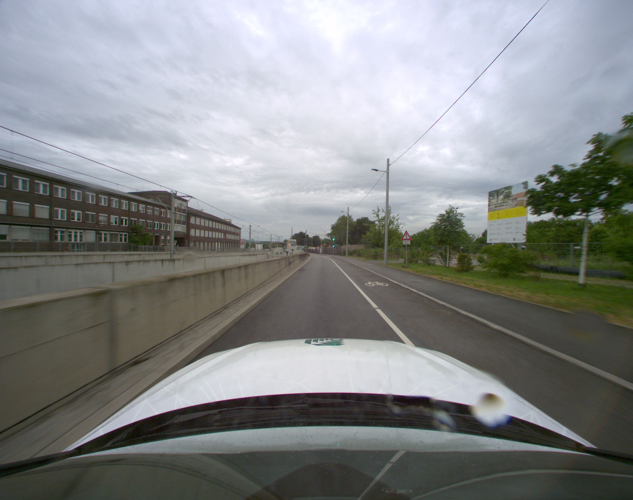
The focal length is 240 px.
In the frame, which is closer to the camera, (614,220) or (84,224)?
(614,220)

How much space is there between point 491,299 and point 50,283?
1695 cm

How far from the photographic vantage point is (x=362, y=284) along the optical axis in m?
10.3

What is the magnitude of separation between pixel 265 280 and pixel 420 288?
597cm

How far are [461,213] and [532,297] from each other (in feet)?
35.8

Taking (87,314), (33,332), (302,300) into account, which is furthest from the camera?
(302,300)

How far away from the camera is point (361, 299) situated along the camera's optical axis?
7265 mm

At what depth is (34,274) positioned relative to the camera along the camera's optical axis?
9.60 meters

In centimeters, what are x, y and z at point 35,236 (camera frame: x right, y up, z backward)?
(-4581, 190, -3795)

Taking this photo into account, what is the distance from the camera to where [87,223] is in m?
46.4

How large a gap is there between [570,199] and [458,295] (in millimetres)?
6912

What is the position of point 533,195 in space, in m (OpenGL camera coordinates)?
(8.57, 2.10, -9.53)

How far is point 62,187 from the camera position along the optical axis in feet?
138

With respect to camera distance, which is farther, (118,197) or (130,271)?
(118,197)

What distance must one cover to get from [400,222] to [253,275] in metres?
55.5

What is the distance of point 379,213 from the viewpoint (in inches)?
2334

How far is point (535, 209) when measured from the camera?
388 inches

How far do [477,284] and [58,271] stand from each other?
17885 millimetres

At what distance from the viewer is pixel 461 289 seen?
28.3ft

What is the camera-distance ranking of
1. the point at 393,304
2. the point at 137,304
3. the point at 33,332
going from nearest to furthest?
the point at 33,332
the point at 137,304
the point at 393,304

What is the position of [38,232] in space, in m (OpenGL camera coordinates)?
(-45.78, 2.66, -38.44)

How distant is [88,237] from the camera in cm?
4661
